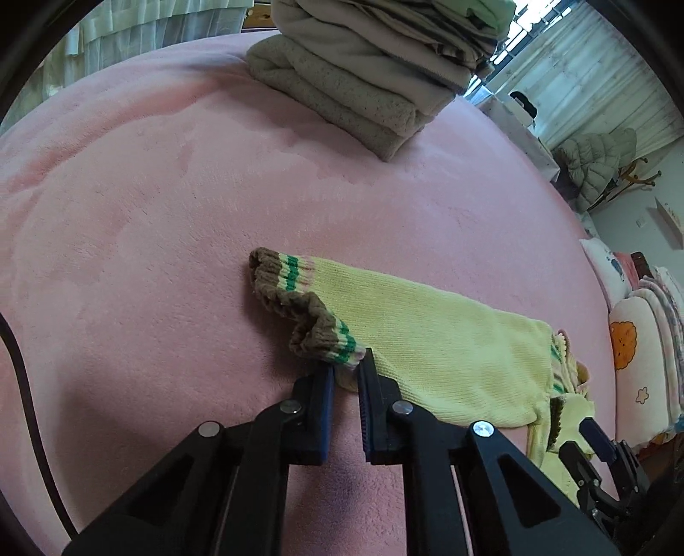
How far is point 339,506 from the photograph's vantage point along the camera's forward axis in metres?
0.10

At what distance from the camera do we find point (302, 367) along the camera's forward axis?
0.12 m

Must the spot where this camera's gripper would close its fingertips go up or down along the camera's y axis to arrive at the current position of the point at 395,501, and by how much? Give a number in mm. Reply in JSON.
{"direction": "down", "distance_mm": 82}

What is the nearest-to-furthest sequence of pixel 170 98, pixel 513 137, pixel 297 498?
pixel 297 498
pixel 170 98
pixel 513 137

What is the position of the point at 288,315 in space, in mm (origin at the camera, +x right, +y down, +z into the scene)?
(-23, 11, 114)

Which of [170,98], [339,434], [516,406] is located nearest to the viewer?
[339,434]

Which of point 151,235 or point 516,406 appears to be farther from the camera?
point 516,406

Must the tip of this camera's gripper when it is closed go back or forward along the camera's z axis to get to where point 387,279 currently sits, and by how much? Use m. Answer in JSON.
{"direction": "forward", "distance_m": 0.029}

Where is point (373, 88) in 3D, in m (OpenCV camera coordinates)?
(0.032, -0.198, 0.201)

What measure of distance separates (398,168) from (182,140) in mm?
210

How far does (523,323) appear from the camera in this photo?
236 millimetres

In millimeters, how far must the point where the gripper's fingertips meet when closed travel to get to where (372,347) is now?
19

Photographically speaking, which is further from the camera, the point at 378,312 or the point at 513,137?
the point at 513,137

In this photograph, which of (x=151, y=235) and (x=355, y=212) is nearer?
(x=151, y=235)

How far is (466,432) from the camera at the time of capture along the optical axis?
2.61 inches

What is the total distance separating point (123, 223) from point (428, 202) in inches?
10.25

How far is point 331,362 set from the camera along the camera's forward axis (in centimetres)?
10.7

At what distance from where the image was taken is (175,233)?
116mm

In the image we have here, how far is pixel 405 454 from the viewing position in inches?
2.50

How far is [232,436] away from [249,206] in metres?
0.12

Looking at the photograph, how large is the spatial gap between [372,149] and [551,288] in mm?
385

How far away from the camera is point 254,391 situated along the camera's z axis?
0.348 feet

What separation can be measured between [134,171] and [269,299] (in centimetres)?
12.5

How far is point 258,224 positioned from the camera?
14.2 centimetres

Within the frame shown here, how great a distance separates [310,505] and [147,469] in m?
0.08

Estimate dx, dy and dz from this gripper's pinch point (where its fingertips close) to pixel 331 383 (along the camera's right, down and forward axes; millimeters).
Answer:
(-3, 0, -36)

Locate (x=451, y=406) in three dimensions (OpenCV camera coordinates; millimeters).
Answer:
(70, 73, 146)
